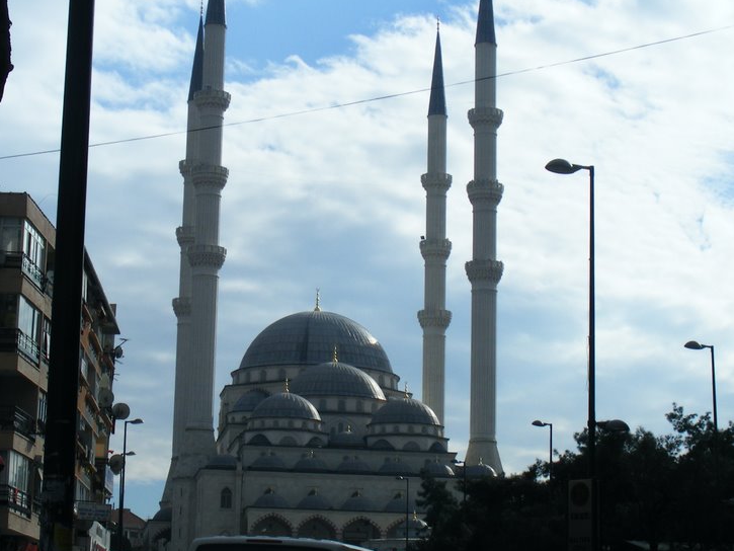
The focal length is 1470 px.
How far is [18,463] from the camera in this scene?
33.0 m

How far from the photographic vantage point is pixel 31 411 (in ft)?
112

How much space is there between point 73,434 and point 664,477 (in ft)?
91.4

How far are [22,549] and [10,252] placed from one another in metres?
8.53

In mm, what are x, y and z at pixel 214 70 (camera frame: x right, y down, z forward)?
(-7982, -10710, 76208)

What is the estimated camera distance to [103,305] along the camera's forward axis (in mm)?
52086

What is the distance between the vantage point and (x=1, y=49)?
624cm

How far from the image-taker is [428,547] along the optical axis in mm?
56057

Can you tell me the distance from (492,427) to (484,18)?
867 inches

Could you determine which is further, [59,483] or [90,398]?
[90,398]

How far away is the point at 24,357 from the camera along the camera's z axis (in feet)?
107

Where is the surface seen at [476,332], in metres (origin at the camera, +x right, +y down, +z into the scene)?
(5.64, 2.95, 76.16)

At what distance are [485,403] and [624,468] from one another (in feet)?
144

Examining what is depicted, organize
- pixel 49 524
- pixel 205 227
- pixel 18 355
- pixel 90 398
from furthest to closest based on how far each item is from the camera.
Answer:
pixel 205 227, pixel 90 398, pixel 18 355, pixel 49 524

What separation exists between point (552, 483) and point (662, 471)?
11.4 m

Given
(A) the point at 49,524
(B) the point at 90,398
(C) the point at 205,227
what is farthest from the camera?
(C) the point at 205,227

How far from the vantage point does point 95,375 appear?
4997 centimetres

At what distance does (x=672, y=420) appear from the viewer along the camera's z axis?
35.9 metres

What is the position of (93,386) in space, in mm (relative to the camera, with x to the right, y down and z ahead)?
(-9183, 3728, 49008)

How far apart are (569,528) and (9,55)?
10.0 metres

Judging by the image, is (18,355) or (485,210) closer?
(18,355)

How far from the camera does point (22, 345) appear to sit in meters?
32.3

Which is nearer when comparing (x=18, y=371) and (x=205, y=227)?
(x=18, y=371)
